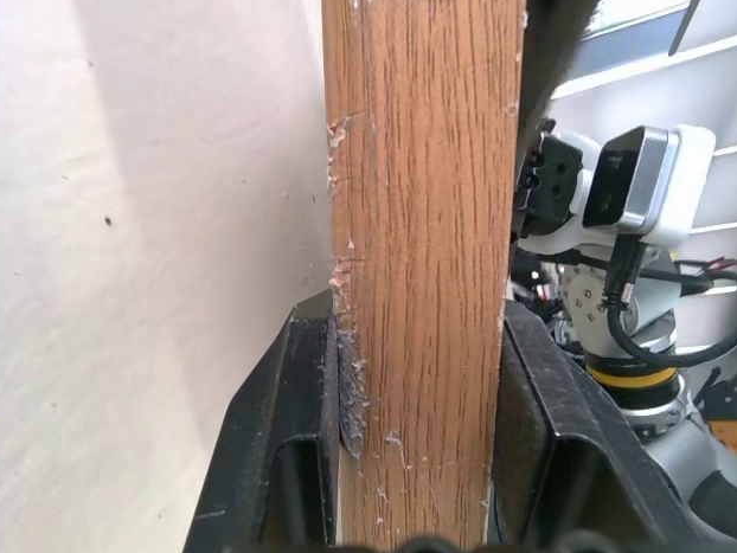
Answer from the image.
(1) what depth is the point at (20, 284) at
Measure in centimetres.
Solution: The point at (20, 284) sits about 8.5 cm away.
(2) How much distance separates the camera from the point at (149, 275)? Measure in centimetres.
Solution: Depth: 11.2 cm.
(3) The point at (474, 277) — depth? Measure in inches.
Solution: Depth: 2.8 in.
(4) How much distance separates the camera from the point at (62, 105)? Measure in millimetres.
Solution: 96 mm.
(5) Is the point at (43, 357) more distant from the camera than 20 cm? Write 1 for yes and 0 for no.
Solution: 0
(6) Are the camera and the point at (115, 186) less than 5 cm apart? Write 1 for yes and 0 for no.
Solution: 0
